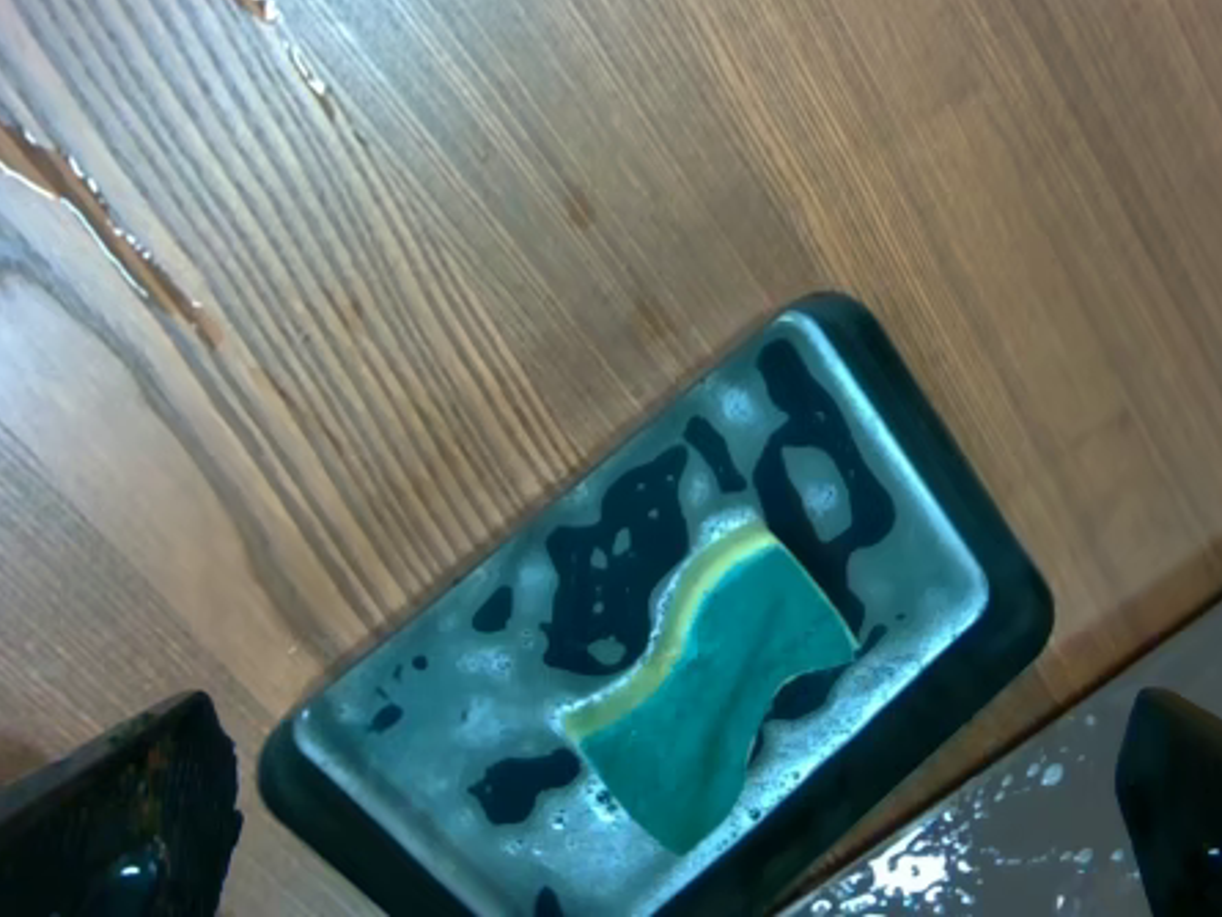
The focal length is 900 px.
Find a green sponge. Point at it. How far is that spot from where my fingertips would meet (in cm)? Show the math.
Where the fingertips would meet: at (668, 740), depth ≈ 9.5 cm
Green sponge: at (751, 630), depth ≈ 36.8 cm
Ahead = object depth - fingertip depth = 36.8 - 9.5 = 27.3 cm
Right of the fingertips ≈ 3.1 cm
Down from the fingertips ≈ 5.1 cm
Distance = √(ahead² + right² + down²) = √(27.3² + 3.1² + 5.1²) = 27.9 cm
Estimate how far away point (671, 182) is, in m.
0.340
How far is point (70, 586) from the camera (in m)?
0.304
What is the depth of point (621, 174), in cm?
33.5
